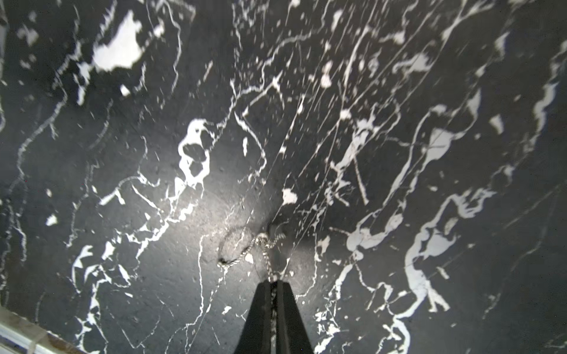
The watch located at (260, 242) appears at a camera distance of 5.6 in.
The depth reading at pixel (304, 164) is 5.3 in.
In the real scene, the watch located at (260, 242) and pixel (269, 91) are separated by 3.8 in, point to point.
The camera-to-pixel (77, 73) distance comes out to 5.4 in.
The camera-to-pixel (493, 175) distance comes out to 5.0 in.
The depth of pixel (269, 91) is 5.1 in.
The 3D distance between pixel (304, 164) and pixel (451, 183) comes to 3.8 in.
